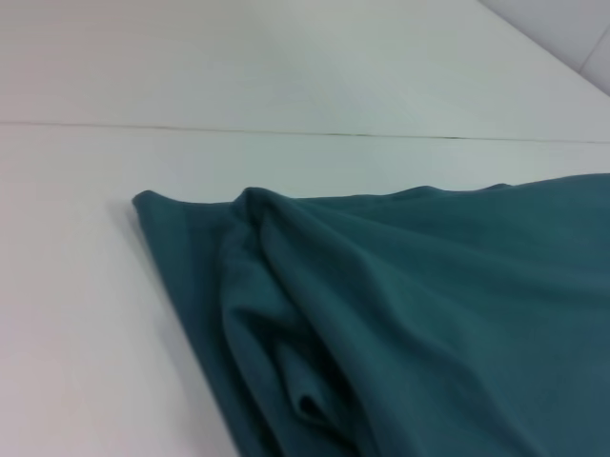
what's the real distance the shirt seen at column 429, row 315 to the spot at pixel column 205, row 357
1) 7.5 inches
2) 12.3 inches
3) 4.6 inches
3)
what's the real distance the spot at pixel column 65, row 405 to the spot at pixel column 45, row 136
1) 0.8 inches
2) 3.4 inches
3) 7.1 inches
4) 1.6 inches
3)
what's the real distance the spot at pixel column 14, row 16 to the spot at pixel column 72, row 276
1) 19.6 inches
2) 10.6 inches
2)
